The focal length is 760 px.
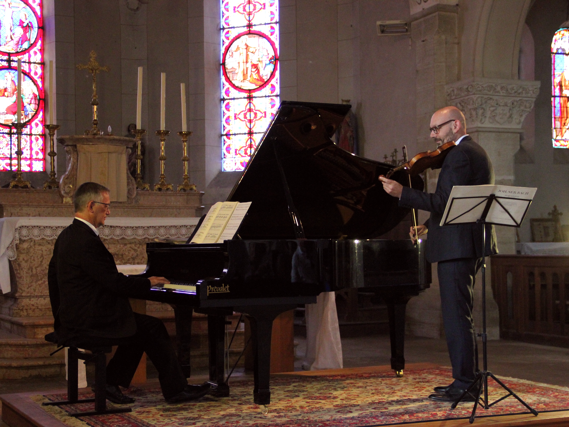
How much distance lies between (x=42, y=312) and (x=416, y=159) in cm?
389

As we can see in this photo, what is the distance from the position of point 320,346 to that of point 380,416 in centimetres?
206

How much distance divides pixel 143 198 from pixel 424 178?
3566 mm

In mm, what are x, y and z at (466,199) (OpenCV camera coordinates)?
(909, -71, 3829)

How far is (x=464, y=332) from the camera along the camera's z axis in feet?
13.8

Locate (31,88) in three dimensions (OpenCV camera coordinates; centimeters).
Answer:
(-392, -194, 1182)

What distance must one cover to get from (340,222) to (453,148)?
4.40ft

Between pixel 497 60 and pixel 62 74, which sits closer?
pixel 497 60

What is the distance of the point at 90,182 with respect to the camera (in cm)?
444

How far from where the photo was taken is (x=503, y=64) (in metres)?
8.73

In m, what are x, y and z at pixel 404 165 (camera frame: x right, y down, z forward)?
(0.69, -0.28, 4.45)

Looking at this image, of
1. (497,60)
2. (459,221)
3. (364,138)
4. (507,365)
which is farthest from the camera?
(364,138)

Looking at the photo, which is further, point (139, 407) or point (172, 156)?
point (172, 156)

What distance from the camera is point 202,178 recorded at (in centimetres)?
1191

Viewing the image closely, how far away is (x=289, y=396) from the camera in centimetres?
465

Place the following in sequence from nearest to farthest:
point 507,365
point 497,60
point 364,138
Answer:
point 507,365 < point 497,60 < point 364,138

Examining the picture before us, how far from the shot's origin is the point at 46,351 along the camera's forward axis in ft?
20.5

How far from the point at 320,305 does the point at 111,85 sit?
23.3ft

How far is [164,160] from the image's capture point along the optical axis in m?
7.62

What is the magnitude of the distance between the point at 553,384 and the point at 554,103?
8.32 meters

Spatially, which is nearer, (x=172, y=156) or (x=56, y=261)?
(x=56, y=261)

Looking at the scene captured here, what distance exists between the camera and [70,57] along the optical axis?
1160cm

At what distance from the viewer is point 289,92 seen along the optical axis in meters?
11.7
